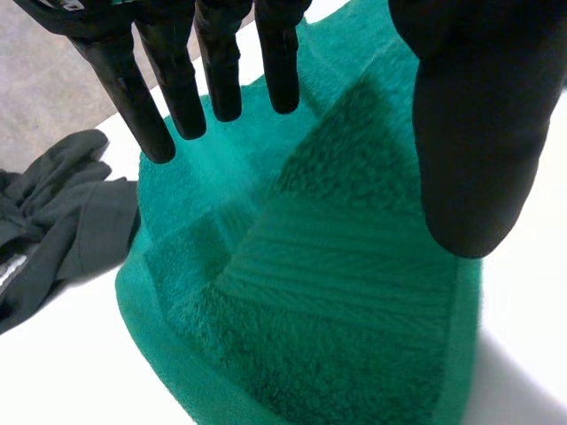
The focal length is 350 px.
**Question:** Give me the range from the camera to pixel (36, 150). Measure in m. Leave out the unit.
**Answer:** 0.653

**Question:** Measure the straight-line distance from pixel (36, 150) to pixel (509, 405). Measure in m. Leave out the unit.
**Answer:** 0.787

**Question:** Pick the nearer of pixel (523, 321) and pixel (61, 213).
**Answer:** pixel (523, 321)

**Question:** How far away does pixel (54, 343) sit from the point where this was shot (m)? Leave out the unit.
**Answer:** 0.243

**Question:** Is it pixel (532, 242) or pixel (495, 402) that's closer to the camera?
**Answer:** pixel (495, 402)

